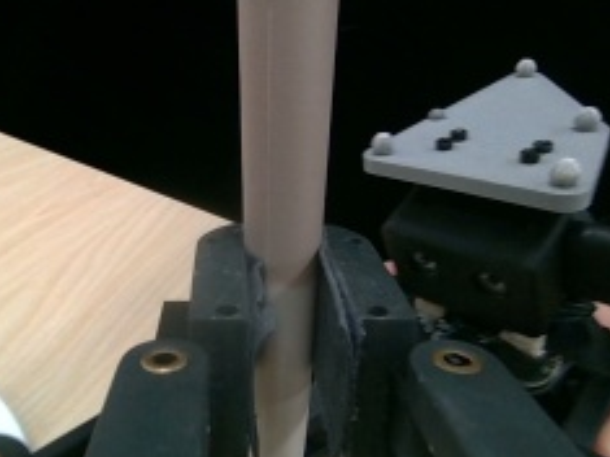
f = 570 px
Prompt: Give me the range from the camera to the spoon near [289, 118]. Roughly is fine.
Response: 0.08 meters

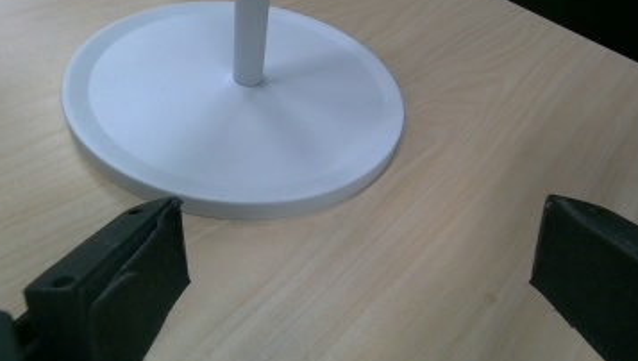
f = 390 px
Prompt: Give me the range from the camera to the pole near [251, 25]. Roughly is fine.
Response: 0.22 meters

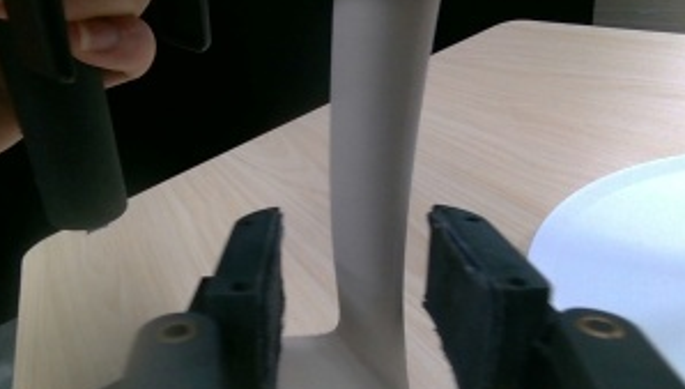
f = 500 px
Prompt: Give me the range from the camera to the point at [251, 123]. Roughly is fine.
Response: 0.90 meters

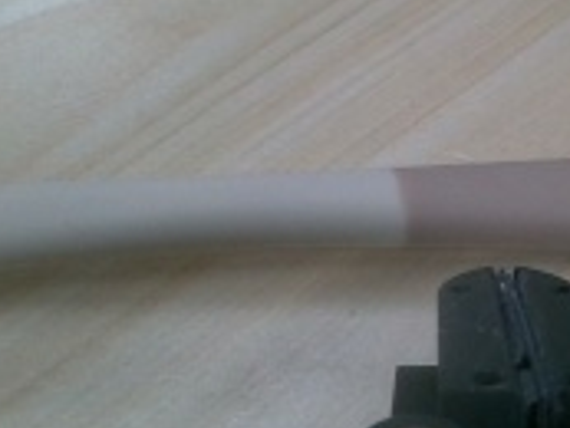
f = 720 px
Prompt: Give me the range from the camera to the point at [97, 251]. Roughly is fine.
Response: 0.12 meters

